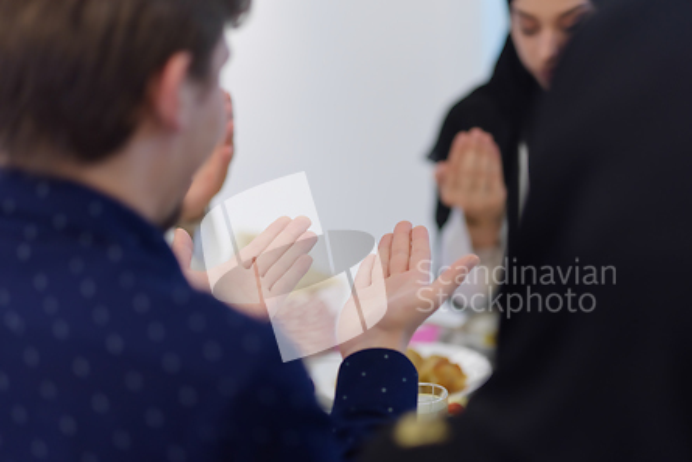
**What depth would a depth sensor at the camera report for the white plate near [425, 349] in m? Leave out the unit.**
1.52

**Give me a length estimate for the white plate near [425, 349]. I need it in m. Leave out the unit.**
0.26

